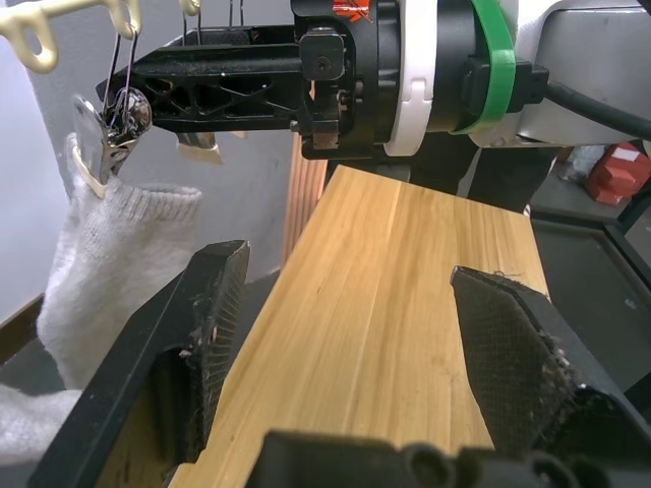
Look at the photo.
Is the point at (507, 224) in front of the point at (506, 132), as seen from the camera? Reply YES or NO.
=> NO.
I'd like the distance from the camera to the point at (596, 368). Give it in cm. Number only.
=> 6.2
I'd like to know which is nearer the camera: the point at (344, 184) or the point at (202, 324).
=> point at (202, 324)
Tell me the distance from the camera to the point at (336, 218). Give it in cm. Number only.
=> 47.4
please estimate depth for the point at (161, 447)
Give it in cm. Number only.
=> 6.3
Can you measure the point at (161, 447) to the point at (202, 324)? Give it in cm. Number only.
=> 2.1
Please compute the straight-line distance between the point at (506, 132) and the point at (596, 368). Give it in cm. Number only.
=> 11.1
